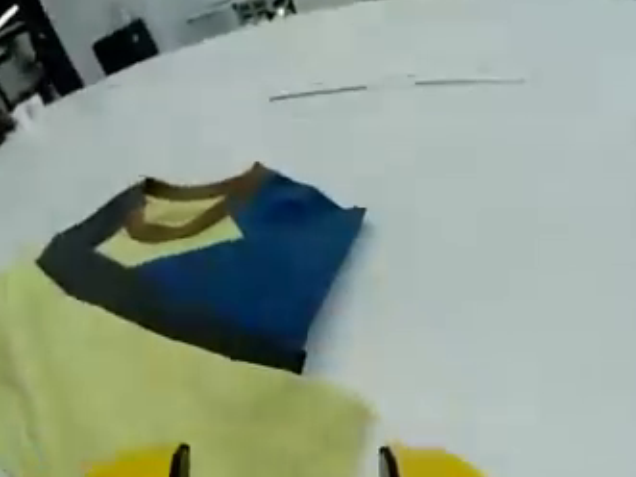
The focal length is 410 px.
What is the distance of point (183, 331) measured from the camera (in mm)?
207

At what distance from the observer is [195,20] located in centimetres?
254.8

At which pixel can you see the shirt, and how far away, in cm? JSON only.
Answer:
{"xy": [168, 337], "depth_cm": 20.6}

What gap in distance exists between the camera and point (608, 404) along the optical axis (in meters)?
0.125

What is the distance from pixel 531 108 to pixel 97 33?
3192 mm

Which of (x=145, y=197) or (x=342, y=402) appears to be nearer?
(x=342, y=402)

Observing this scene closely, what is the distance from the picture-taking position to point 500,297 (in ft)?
0.598

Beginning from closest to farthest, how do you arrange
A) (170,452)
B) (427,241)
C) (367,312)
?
(170,452) < (367,312) < (427,241)

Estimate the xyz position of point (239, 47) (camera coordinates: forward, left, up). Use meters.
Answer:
(0.794, 0.160, 0.413)

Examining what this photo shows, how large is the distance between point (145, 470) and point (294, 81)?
1.612 ft

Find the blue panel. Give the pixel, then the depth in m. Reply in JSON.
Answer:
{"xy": [254, 260], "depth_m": 0.236}

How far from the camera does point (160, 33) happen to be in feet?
8.052

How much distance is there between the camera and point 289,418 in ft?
0.496

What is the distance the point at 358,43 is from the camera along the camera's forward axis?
56.8 cm

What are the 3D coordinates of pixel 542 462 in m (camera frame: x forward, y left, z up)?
(0.119, -0.087, -0.081)

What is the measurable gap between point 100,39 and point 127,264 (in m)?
2.739

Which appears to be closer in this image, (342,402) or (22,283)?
(342,402)

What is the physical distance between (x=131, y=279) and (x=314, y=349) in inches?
5.87

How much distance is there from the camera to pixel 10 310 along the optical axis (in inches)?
9.10
